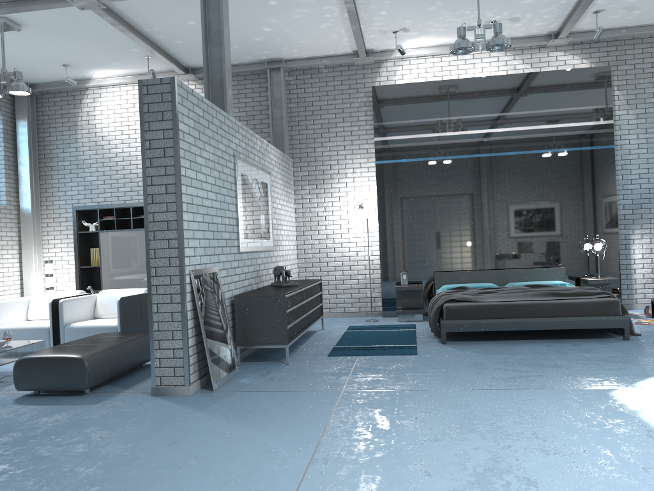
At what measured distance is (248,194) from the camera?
6.29 metres

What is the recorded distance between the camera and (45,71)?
8.70m

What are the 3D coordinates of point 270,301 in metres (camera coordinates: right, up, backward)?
(-0.54, -0.54, -5.44)

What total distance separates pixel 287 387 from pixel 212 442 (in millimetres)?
1294

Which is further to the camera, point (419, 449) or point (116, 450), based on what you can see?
point (116, 450)

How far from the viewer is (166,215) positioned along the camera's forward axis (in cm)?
446

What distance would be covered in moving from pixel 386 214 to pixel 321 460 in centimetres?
587

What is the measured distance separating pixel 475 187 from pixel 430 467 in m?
6.10

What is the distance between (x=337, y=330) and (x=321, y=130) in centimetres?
322

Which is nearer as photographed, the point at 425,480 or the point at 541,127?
the point at 425,480

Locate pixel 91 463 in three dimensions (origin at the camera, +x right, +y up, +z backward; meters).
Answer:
(-1.28, -1.18, -3.08)

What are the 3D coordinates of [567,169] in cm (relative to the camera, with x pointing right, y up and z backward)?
(346, 109, -815)

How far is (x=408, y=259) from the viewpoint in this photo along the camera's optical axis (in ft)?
27.8

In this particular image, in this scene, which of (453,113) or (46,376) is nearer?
(46,376)

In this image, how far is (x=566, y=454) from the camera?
9.49ft

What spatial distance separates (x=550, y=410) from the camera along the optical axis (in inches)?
143

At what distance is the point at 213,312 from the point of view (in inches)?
192

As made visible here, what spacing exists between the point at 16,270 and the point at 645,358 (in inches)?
353

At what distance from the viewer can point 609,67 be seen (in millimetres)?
8062

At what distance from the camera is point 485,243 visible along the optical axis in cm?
832

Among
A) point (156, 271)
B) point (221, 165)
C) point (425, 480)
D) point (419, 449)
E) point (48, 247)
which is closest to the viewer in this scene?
point (425, 480)

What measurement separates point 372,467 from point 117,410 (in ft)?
7.04

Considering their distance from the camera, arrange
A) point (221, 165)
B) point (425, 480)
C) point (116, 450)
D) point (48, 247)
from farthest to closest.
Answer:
point (48, 247) → point (221, 165) → point (116, 450) → point (425, 480)
